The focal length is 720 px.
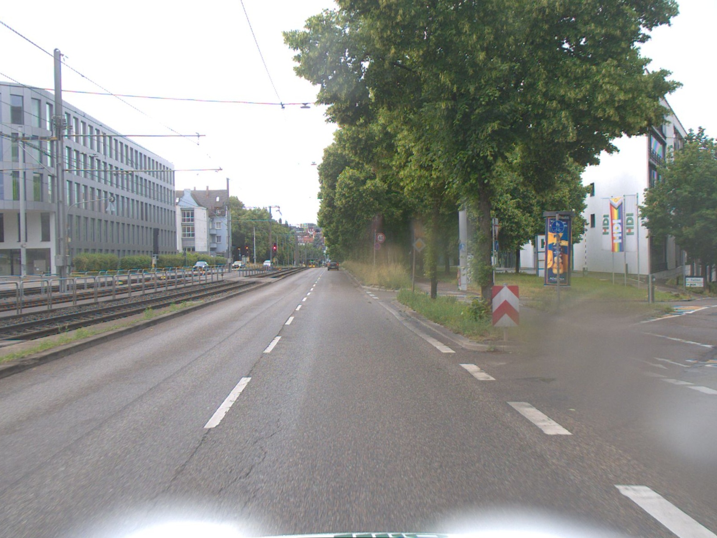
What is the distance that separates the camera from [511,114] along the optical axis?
594 inches

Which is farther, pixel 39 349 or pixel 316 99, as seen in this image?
pixel 316 99

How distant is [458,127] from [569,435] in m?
10.2

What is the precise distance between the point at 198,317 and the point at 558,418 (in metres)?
13.8

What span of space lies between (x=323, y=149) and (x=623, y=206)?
929 inches

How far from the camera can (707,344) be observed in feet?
48.1

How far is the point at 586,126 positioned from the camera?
15648mm

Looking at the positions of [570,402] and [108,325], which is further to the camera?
[108,325]

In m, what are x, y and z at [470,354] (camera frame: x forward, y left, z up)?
(12.15, -1.87, -1.37)

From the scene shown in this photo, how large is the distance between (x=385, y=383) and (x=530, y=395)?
5.96ft

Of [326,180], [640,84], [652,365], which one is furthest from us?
[326,180]

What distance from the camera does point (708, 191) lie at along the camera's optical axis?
208 ft

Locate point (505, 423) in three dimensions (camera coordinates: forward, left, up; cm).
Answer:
(704, -142, -143)

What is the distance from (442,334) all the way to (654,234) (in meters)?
56.7

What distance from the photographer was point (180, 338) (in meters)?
14.5

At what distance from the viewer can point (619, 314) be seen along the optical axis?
21006 mm

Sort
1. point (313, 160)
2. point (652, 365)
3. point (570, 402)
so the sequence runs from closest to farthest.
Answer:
1. point (570, 402)
2. point (652, 365)
3. point (313, 160)

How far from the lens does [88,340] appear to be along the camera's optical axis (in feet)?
42.8

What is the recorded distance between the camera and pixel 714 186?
2502 inches

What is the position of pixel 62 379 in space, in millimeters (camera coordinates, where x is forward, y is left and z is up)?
(9521, 3897, -1387)

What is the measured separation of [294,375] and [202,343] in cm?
437

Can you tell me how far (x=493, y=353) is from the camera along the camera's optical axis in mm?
12345

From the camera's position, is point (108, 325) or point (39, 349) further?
point (108, 325)
